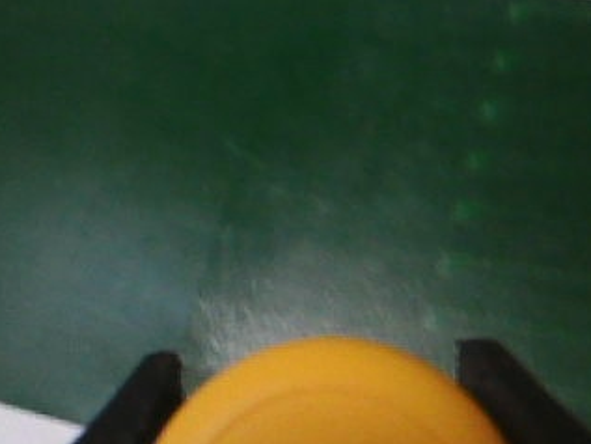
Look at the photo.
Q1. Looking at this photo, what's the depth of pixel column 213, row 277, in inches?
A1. About 9.6 in from the camera.

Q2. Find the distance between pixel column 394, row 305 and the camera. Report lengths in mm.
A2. Depth: 234 mm.

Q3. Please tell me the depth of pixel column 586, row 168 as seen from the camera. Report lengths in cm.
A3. Looks like 23.5 cm.

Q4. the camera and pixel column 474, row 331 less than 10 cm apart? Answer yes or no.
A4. No

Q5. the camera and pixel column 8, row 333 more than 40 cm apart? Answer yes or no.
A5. No

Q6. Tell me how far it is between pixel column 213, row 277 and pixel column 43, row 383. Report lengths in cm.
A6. Estimated: 5.2 cm.

